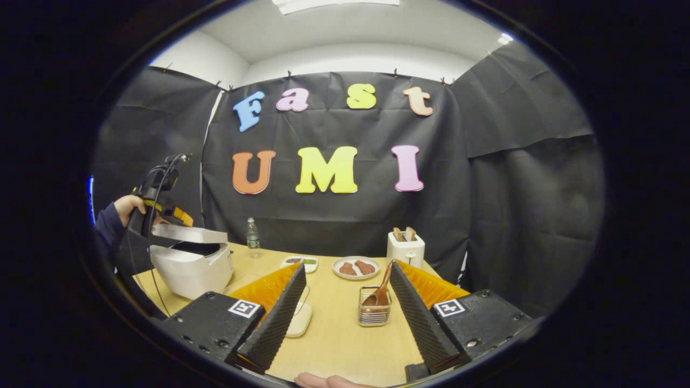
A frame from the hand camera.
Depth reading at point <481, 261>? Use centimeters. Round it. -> Roughly 69 centimetres.
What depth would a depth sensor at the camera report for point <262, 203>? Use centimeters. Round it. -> Roughly 95 centimetres.
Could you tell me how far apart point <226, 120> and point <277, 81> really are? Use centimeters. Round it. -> Roughly 51 centimetres.
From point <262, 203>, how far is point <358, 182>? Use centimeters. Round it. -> Roughly 59 centimetres.
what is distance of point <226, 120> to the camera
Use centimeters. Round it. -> Roughly 93 centimetres.
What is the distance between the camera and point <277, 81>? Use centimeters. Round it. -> Roughly 94 centimetres.
